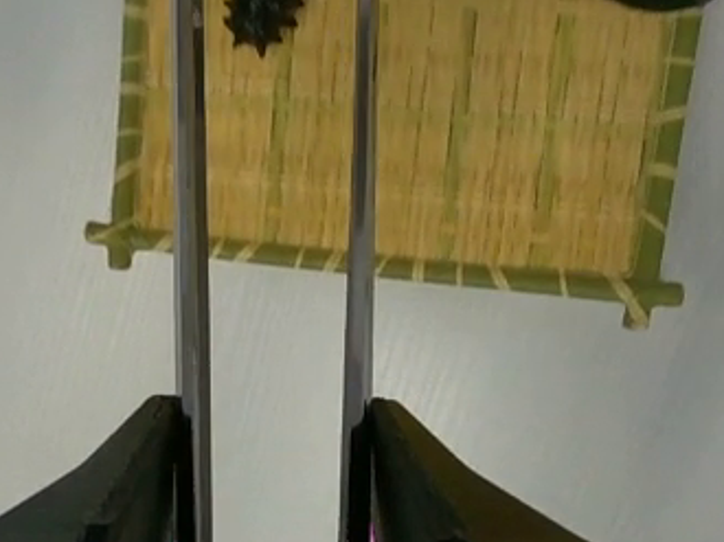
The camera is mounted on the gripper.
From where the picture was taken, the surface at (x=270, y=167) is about 34 cm away.
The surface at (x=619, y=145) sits 32 cm from the camera.
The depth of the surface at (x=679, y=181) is 33 cm.
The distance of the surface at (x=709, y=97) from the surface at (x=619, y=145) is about 4 cm.
